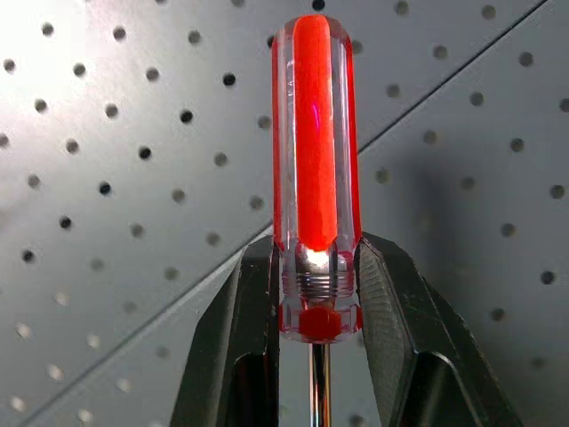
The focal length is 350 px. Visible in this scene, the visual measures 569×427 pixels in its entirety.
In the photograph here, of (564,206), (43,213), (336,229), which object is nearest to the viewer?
(336,229)

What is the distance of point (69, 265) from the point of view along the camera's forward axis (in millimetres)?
173

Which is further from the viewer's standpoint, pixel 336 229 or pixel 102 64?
pixel 102 64

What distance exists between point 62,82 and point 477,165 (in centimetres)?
20.1

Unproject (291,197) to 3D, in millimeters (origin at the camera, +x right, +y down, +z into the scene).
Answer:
(2, -5, 96)

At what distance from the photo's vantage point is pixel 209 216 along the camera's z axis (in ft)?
0.543

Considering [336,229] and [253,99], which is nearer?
[336,229]

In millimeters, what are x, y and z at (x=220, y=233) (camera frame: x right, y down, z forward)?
(-30, 9, 165)

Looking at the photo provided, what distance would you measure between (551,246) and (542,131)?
5.1 cm

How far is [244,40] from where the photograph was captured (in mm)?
162

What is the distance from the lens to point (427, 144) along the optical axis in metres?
0.155

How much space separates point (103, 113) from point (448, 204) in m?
0.168

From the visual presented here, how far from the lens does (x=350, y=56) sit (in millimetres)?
103

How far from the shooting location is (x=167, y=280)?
0.553 feet

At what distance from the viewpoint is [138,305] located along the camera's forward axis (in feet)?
0.559

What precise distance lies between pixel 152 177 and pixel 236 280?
0.364 feet

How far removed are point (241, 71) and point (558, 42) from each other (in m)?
0.139

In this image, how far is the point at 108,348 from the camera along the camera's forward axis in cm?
17.3

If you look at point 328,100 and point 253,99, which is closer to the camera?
point 328,100

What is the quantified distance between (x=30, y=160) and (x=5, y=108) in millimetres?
29

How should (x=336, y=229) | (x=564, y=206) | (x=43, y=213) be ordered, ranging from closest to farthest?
(x=336, y=229)
(x=564, y=206)
(x=43, y=213)

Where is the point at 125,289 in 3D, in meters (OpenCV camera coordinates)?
(-0.078, 0.037, 0.171)

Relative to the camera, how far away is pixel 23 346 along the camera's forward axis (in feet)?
0.581
